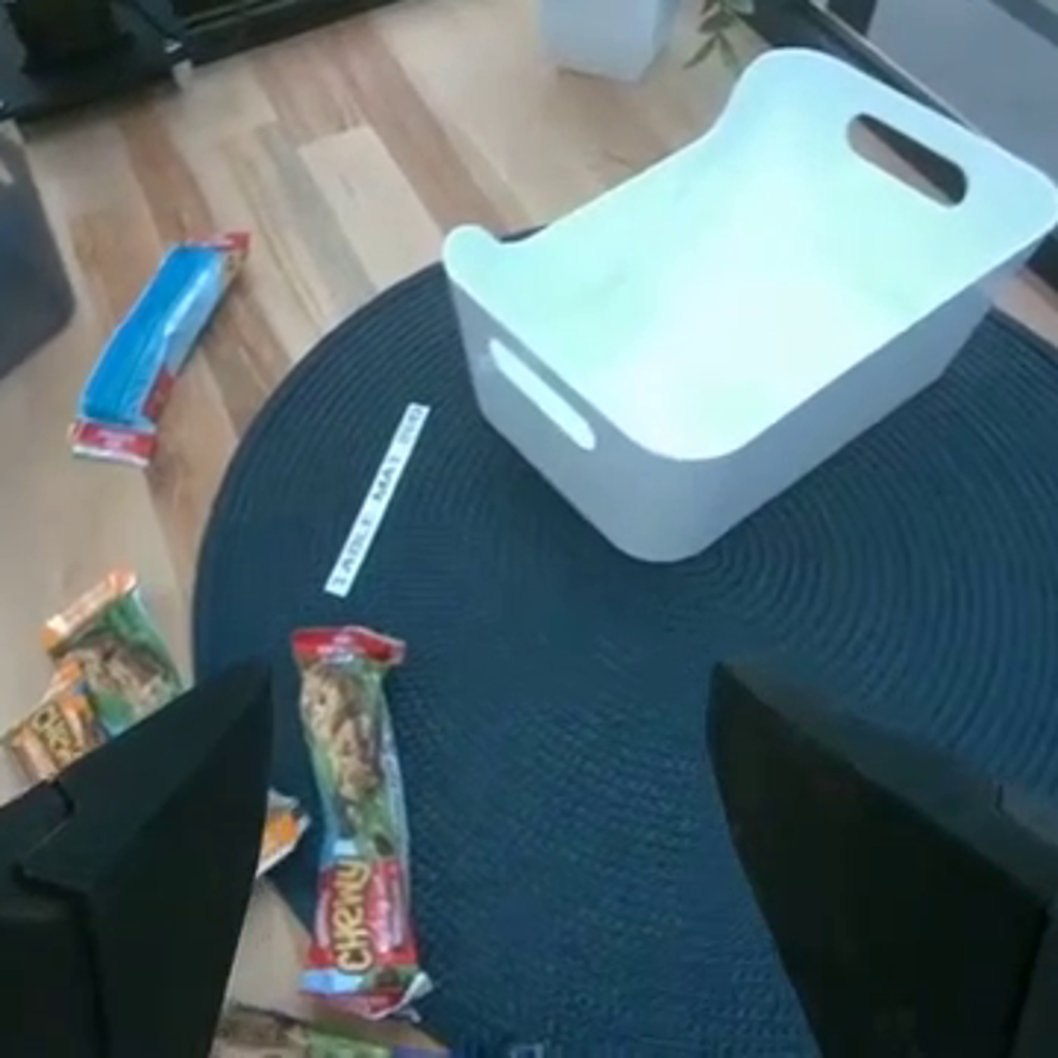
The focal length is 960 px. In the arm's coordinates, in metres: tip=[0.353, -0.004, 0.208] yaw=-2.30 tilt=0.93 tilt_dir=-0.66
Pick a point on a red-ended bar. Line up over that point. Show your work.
Red-ended bar: pixel (351, 809)
Going straight down, the gripper lands at: (499, 979)
Error right in the picture ≈ -0.046 m
Error up in the picture ≈ 0.046 m
Picture right, in the arm's axes = (cos(yaw), sin(yaw)) = (cos(-2.30), sin(-2.30)) = (-0.666, -0.746)
Picture up, in the arm's axes = (-sin(yaw), cos(yaw)) = (0.746, -0.666)
Move = error right × picture right + error up × picture up = -0.046 × (-0.666, -0.746) + 0.046 × (0.746, -0.666) = (0.065, 0.004) m
New position = tip + move = (0.353, -0.004) + (0.065, 0.004) = (0.418, 0.000) m
Distance to move = √(0.065² + 0.004²) = 0.065 m
Lined up already (within 0.02 m)? 0.065 ≥ 0.02, so no
